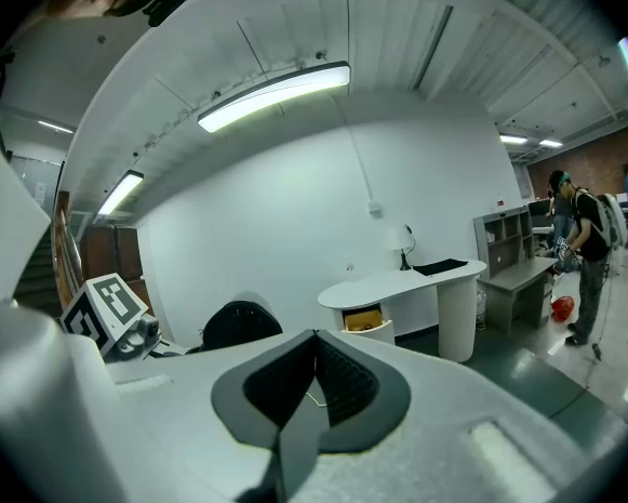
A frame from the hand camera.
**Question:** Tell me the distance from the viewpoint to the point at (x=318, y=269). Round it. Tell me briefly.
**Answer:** The depth is 1.4 m.

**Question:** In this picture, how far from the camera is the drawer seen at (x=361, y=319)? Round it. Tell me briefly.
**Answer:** Maybe 1.0 m.

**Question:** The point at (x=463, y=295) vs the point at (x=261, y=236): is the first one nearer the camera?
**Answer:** yes

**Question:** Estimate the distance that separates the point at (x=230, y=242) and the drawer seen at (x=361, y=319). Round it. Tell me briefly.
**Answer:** Just about 1.4 m.

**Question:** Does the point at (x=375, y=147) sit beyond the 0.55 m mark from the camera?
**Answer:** yes

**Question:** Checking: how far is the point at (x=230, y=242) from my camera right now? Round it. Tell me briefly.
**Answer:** About 1.5 m.

